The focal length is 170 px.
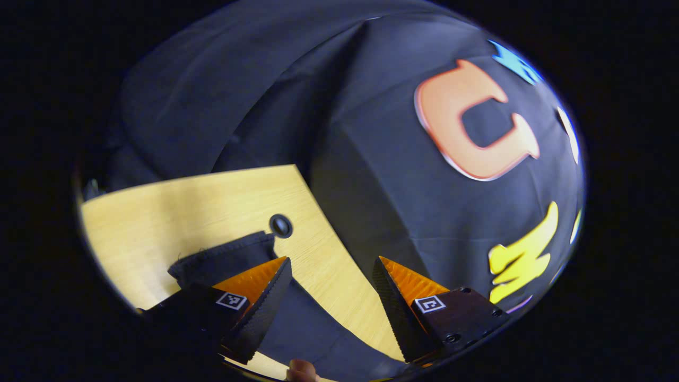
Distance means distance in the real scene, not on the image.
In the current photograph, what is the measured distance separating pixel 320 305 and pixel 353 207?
279 millimetres

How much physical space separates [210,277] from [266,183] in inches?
10.85

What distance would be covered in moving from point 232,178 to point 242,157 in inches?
12.12

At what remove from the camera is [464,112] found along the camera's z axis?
0.769 feet

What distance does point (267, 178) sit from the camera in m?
0.40

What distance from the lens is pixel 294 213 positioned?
41.4 cm

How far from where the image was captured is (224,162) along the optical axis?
556 millimetres

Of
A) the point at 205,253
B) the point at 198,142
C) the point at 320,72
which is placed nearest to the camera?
the point at 205,253

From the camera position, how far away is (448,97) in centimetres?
23.9

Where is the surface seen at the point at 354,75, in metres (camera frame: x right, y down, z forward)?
(0.039, -0.316, 0.304)

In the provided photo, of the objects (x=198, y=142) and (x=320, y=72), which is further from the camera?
(x=198, y=142)

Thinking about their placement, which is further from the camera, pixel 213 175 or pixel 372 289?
pixel 372 289

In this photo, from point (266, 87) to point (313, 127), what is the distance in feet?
0.72

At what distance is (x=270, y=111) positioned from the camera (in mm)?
439

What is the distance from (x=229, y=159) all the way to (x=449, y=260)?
2.655ft

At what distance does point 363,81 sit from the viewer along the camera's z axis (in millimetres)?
303

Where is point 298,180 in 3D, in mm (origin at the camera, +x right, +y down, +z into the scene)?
(-115, -47, 487)

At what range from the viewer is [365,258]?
0.42 meters

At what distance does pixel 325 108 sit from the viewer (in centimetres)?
36.3

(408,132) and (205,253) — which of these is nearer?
(205,253)

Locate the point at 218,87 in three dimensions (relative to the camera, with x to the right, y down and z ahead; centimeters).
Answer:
(-33.6, -34.2, 29.0)

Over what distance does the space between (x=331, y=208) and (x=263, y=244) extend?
19.8cm

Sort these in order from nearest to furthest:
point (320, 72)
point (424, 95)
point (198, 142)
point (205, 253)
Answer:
point (205, 253) < point (424, 95) < point (320, 72) < point (198, 142)
